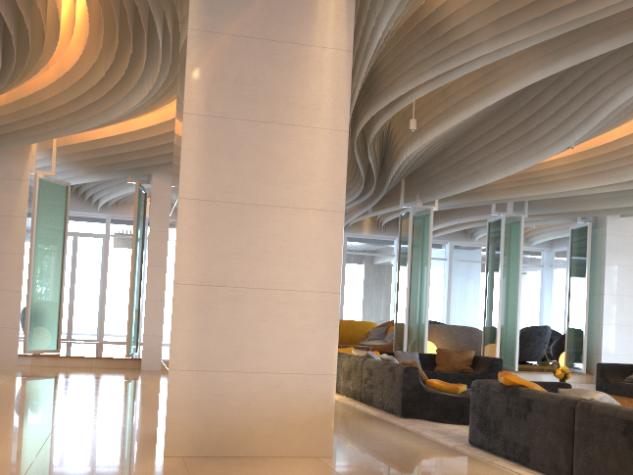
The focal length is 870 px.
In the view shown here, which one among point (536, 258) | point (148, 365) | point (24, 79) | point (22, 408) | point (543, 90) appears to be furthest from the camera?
point (536, 258)

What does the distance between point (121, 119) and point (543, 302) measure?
1634 centimetres

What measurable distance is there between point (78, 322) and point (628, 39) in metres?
18.3

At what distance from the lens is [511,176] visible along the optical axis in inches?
620

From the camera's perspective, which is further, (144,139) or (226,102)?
(144,139)

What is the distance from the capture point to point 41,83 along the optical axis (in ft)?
39.1

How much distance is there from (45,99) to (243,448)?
7365mm

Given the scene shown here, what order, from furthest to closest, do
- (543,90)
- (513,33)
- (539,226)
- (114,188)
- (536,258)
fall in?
(536,258), (539,226), (114,188), (543,90), (513,33)

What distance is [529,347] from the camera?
2083cm

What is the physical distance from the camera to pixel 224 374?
6.41 metres

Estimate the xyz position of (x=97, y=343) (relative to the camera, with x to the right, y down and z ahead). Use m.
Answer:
(-5.53, 2.70, 22.36)

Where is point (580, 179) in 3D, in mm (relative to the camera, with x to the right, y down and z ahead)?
(4456, -980, 14478)

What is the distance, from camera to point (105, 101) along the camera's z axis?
11.4 metres

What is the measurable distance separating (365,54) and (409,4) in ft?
4.91

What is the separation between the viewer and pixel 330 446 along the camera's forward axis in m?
6.52

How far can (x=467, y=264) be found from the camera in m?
25.3

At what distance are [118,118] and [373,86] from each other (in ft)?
13.3

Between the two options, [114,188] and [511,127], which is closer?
[511,127]

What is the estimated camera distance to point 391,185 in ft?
52.8

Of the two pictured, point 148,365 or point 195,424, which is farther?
point 148,365

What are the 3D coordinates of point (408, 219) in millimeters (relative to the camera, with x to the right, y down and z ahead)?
(1849, -353, 17477)

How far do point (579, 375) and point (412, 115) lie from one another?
337 inches

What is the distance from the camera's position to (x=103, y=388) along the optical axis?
1168cm
